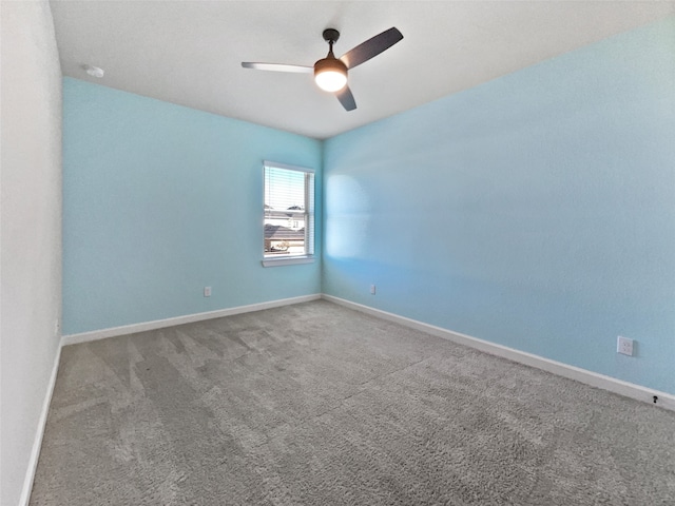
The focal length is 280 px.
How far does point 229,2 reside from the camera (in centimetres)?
182

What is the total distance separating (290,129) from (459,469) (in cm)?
419

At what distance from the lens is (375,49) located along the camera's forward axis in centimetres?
179

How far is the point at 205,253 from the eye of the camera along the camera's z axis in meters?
3.62

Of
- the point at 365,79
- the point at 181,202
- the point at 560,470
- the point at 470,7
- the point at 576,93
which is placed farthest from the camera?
the point at 181,202

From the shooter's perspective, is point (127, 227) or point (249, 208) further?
point (249, 208)

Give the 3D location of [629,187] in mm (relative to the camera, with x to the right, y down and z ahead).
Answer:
(2101, -475, 2043)

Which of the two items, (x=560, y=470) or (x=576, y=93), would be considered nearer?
(x=560, y=470)

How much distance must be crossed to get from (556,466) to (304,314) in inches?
116

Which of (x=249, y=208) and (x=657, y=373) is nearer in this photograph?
(x=657, y=373)

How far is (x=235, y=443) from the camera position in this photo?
1.55 meters

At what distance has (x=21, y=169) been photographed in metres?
1.16

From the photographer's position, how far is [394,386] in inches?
84.5

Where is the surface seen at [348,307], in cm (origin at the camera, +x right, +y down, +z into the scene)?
(17, 82, 430)

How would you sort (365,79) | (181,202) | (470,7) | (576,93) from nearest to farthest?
(470,7) → (576,93) → (365,79) → (181,202)

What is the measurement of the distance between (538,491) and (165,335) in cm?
329

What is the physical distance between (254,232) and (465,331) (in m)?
2.95

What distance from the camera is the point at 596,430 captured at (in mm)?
1696

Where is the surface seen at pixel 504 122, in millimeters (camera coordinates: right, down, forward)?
(1559, -1215, 2645)

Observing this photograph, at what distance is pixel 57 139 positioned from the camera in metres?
2.28

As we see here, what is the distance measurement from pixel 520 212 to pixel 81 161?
13.8 feet

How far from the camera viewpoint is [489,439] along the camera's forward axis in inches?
63.1

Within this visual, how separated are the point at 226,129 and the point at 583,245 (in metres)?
4.00
